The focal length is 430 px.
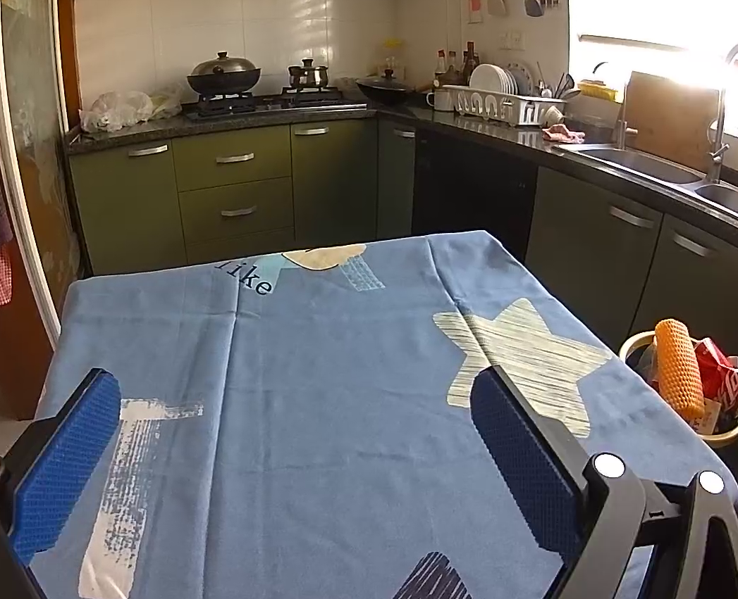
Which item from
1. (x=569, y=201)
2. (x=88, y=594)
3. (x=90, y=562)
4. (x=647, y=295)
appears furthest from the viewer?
(x=569, y=201)

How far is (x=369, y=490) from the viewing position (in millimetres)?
302

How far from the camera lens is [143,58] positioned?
5.106 ft

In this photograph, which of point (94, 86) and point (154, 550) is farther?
point (94, 86)

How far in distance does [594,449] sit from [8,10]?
55.66 inches

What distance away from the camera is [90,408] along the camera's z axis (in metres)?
0.090

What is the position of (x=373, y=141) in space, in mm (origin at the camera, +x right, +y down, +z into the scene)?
(32, -667, 1761)

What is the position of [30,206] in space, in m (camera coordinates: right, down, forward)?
(-0.856, -0.224, 0.843)

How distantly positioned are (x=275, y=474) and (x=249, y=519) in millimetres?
46

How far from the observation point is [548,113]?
1387mm

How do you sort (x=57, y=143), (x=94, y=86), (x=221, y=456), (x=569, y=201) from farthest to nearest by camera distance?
(x=94, y=86), (x=57, y=143), (x=569, y=201), (x=221, y=456)

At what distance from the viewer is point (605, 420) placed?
1.182 ft

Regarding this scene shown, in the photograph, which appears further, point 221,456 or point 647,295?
point 647,295

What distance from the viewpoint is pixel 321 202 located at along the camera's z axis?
1785 millimetres

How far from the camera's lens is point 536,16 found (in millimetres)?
1415

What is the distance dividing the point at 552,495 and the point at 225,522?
25.9 cm

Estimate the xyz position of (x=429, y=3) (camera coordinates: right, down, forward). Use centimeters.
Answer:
(37.2, -146.1, 180.5)

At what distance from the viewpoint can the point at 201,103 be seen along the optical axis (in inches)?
62.89

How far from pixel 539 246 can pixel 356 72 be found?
58.92 inches

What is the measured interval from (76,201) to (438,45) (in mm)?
1785

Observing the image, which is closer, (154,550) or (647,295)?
(154,550)

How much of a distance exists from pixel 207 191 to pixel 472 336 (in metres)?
1.357

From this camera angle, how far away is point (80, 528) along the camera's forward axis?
0.760 feet
